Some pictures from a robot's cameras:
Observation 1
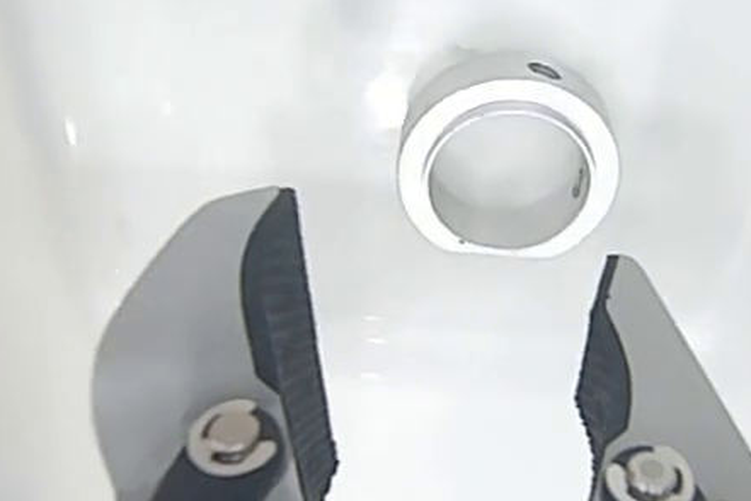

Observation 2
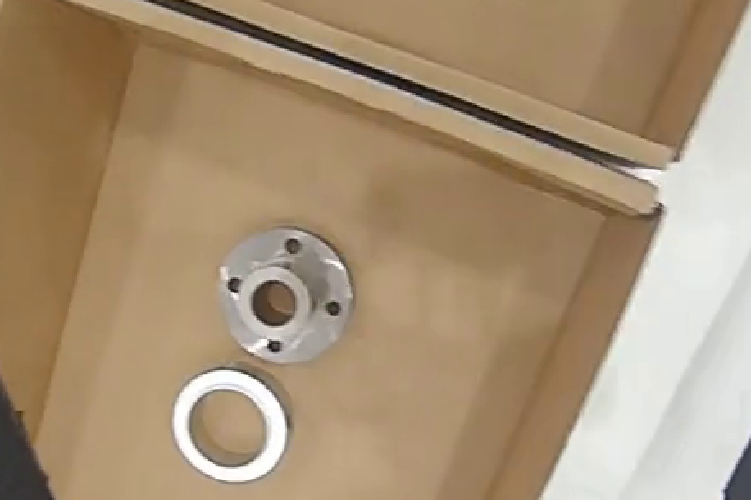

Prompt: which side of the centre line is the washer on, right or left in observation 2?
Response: Left

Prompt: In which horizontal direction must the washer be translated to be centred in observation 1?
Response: Left

